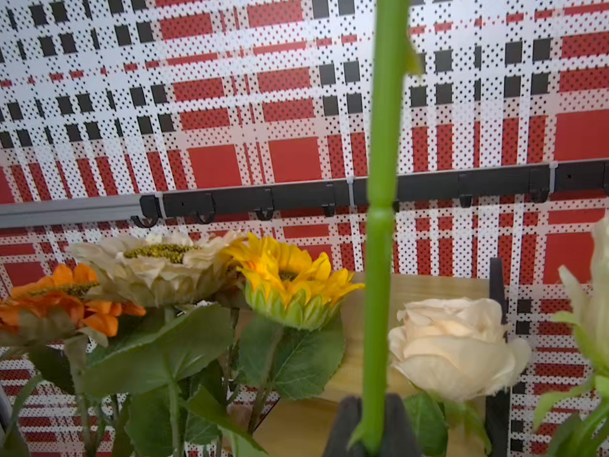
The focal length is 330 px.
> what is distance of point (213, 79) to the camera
45.4 centimeters
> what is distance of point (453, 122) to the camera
38.0 centimeters
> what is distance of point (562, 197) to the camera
36.4 centimeters
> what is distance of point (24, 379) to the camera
71.7 centimeters
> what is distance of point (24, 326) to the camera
20.0 centimeters
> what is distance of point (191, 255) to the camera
19.6 centimeters
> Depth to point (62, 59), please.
50.6 centimeters
